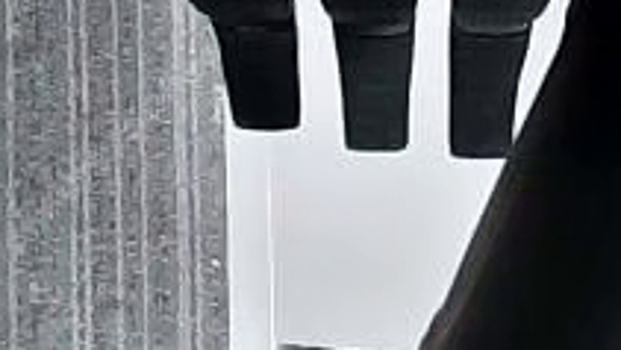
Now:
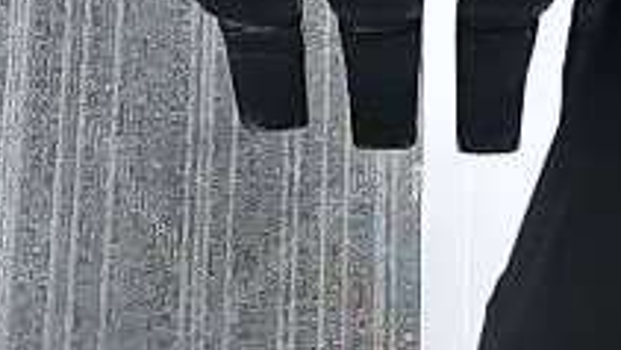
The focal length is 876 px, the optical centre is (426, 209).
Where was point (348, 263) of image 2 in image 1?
[147, 189]
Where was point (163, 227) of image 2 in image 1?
out of view
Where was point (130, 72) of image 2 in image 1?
out of view
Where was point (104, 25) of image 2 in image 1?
out of view
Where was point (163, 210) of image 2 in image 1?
out of view
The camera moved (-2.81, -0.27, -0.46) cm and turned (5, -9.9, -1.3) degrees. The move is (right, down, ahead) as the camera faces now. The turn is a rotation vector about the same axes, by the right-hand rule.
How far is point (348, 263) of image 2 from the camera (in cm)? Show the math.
Match in image 1: (147, 189)
Lens distortion: small
Without the rotation = (147, 189) rotated by (-5, 9.9, 1.3) degrees = (306, 261)
Disparity in x = 306 - 348 = -42 px
Pixels from centre = 306 - 426 = -120 px
Depth = (focal length * move right - pixels from centre * move ahead) / disparity = (876 * (-2.81) - (-120) * (-0.46)) / (-42) = (-2461.56 - 55.2) / (-42) = -2516.76 / (-42) = 59.9 cm
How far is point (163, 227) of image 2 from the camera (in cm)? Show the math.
Match in image 1: out of view, so can't triangulate
Estimated depth: about 56.1 cm
